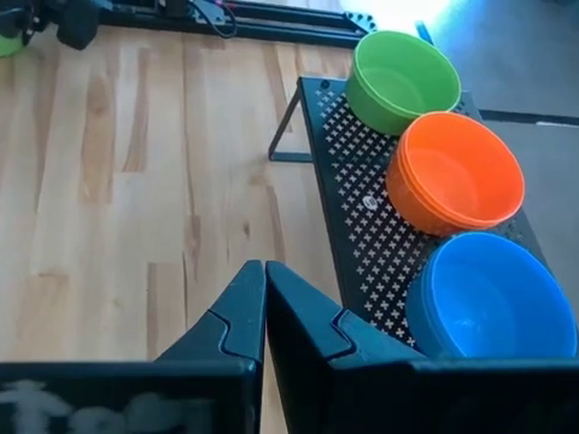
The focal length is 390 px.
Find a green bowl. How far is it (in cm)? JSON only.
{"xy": [402, 84], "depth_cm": 45.2}
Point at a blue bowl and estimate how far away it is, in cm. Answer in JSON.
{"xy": [487, 306], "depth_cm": 34.8}
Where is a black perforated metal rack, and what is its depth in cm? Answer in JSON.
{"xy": [380, 251], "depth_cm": 36.6}
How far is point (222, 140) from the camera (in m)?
0.579
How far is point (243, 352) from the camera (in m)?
0.061
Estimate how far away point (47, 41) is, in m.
0.597
